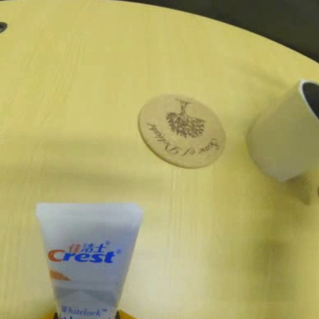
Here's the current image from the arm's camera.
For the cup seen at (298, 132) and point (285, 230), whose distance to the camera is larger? Point (285, 230)
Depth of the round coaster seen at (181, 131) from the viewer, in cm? 24.6 centimetres
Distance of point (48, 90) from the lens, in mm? 234 millimetres
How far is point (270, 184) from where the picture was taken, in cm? 25.2 centimetres
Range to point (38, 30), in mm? 273 millimetres
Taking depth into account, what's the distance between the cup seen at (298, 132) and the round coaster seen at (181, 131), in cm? 10.8 centimetres
